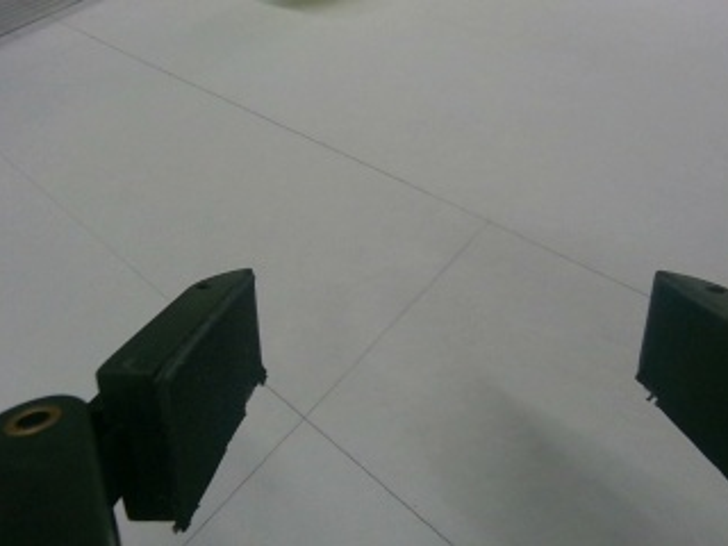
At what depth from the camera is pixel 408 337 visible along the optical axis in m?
0.155

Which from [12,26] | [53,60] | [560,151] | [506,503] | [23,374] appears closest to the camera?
[506,503]

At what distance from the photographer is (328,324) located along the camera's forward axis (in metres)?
0.164

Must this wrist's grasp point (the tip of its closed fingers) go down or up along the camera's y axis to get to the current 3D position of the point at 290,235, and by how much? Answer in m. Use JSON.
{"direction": "up", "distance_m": 0.021}

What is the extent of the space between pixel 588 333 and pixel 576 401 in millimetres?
23

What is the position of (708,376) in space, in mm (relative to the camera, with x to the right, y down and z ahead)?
(56, 17, 76)

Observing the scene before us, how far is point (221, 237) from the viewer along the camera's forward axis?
19.8cm

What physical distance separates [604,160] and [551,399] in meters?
0.105

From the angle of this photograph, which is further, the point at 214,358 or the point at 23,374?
the point at 23,374

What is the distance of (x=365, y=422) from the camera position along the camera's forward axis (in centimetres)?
14.0

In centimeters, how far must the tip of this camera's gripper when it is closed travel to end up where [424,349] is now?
4.3

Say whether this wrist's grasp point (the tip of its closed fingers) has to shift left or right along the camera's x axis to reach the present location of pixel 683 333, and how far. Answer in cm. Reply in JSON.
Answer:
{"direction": "right", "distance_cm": 3.8}

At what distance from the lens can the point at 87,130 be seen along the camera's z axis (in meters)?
0.263

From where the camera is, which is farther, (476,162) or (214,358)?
(476,162)

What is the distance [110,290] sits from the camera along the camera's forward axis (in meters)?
0.191

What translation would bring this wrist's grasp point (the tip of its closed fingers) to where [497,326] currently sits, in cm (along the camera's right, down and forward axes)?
(2.3, 1.0, 4.0)

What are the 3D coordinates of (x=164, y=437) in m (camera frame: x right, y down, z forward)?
(-0.025, 0.021, 0.066)

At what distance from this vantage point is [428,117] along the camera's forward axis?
8.81 inches

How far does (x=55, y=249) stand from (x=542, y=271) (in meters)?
0.191

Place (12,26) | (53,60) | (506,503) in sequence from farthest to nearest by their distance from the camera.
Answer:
(12,26), (53,60), (506,503)

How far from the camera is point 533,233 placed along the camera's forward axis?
6.75 inches

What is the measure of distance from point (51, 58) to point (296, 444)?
31.4cm

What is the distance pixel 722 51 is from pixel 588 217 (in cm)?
13.2

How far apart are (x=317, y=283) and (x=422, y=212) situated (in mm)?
48

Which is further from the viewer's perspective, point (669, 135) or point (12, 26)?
point (12, 26)

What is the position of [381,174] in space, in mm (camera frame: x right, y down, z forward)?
(7, -41, 205)

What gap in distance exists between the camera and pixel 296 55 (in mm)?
279
